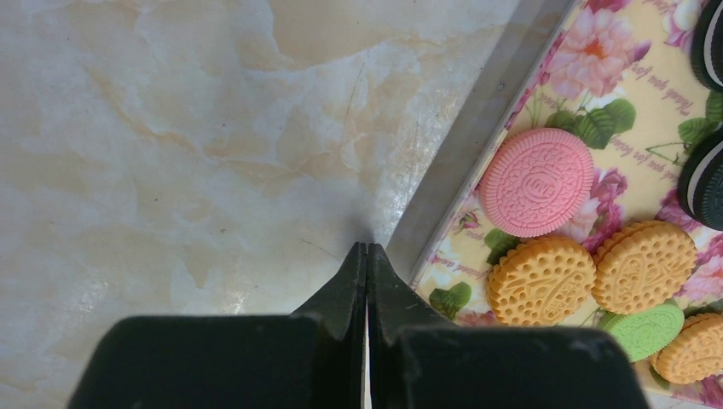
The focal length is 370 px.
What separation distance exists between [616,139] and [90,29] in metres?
0.185

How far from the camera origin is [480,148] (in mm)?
141

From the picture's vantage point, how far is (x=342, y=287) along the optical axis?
3.86 inches

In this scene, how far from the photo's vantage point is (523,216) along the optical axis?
146 mm

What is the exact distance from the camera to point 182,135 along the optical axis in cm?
12.1

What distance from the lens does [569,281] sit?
0.522 feet

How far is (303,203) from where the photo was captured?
0.139 meters

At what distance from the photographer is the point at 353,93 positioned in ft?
0.408

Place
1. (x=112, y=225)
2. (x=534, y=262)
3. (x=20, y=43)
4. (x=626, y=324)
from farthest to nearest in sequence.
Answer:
(x=626, y=324)
(x=534, y=262)
(x=112, y=225)
(x=20, y=43)

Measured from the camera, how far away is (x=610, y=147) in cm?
14.7

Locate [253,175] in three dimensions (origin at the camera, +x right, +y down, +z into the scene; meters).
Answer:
(-0.041, -0.010, 0.131)

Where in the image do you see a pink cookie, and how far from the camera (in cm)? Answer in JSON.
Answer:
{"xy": [535, 181], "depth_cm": 14.0}

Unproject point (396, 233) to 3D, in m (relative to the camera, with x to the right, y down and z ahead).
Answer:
(0.012, 0.012, 0.152)

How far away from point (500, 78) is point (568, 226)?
0.074 meters

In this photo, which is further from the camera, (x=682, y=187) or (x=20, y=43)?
(x=682, y=187)

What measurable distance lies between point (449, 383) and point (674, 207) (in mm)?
189

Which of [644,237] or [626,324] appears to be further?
[626,324]

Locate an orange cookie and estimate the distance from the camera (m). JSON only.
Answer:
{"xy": [540, 279], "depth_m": 0.157}
